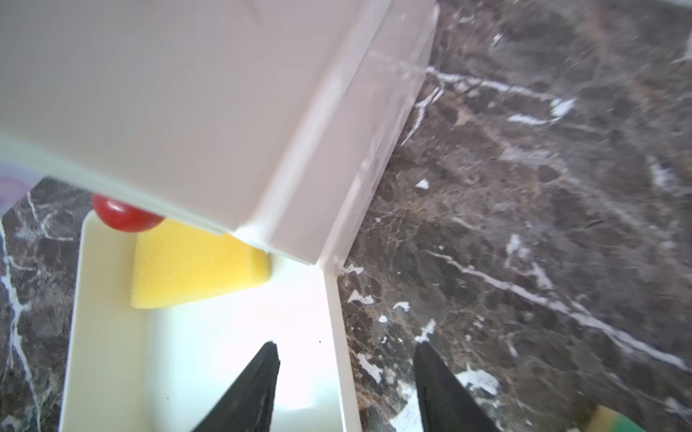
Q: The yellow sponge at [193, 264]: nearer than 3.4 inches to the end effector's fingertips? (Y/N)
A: N
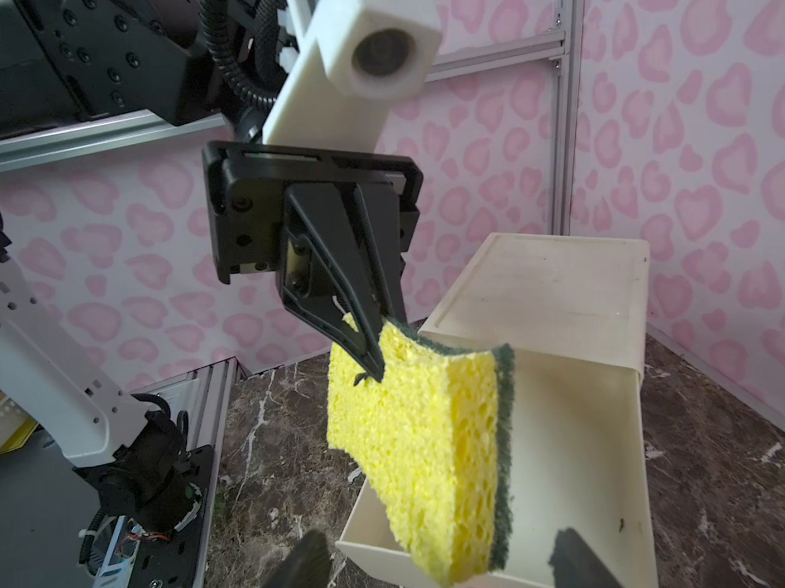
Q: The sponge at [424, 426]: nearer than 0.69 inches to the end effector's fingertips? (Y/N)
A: N
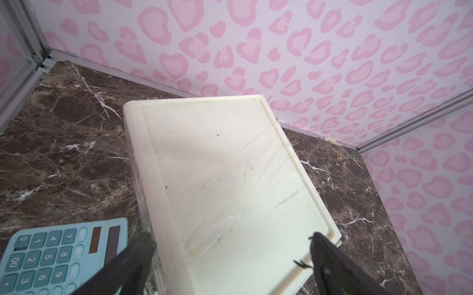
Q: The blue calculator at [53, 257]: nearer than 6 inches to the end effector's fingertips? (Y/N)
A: N
